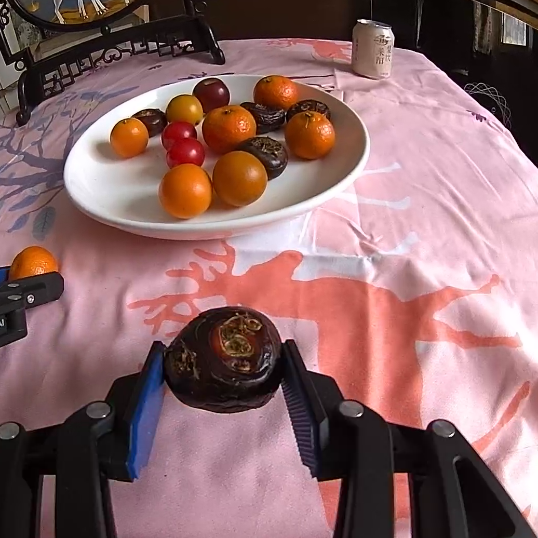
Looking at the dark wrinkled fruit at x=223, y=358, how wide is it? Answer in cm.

4 centimeters

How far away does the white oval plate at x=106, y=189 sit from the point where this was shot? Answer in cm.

25 centimeters

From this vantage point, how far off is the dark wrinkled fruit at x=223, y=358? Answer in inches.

4 inches

